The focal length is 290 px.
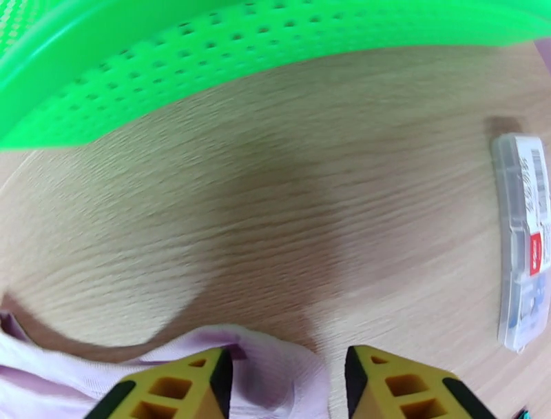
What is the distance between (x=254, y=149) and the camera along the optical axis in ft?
0.396

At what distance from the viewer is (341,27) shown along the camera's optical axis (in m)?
0.081

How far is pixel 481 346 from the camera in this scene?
12.7 centimetres

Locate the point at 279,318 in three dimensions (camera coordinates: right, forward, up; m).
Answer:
(-0.003, 0.122, -0.044)

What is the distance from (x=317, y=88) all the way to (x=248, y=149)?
4.2cm

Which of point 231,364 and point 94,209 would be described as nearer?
point 231,364

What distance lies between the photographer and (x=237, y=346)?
11.3cm

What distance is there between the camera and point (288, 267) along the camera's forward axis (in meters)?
0.122

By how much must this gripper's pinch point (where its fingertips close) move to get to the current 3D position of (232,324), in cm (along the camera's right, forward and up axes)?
(-2.6, 3.1, 0.2)

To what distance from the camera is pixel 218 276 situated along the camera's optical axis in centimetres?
12.0

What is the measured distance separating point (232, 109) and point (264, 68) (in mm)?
23

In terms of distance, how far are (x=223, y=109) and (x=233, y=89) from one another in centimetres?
1.0

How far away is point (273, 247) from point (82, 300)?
106 mm

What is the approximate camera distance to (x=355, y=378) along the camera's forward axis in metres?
0.077

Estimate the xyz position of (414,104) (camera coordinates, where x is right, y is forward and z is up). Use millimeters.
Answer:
(63, 124, 55)

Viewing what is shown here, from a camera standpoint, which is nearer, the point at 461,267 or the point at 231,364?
the point at 231,364

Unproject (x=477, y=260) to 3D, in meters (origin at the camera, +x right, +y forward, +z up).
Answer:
(0.101, 0.127, -0.023)

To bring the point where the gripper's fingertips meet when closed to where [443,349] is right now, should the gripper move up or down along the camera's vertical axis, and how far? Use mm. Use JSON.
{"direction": "down", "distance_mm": 22}

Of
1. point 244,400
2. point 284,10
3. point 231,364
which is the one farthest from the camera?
point 244,400

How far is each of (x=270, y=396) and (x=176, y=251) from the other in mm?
77

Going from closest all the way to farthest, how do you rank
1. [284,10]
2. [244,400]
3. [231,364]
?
[284,10], [231,364], [244,400]

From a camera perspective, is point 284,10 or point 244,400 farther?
point 244,400

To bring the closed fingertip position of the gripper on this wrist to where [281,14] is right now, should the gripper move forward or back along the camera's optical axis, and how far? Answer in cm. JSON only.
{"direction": "back", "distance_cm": 2.8}

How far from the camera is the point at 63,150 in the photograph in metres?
0.116

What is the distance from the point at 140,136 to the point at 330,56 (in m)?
0.097

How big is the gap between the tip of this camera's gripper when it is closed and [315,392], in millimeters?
44

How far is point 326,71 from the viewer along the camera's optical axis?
122 mm
